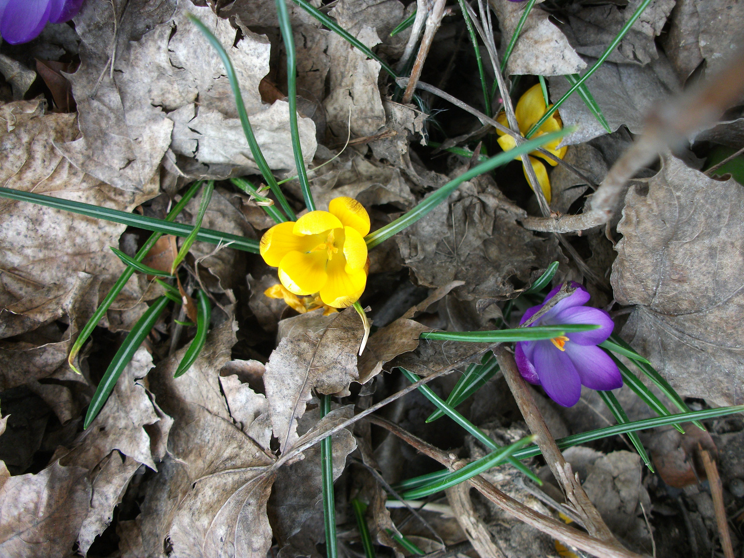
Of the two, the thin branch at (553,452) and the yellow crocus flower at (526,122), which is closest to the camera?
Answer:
the thin branch
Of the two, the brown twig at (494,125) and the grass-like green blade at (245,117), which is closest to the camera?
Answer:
the grass-like green blade
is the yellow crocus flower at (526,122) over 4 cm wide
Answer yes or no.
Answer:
no
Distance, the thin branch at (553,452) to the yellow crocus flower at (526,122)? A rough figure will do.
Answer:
0.12 m
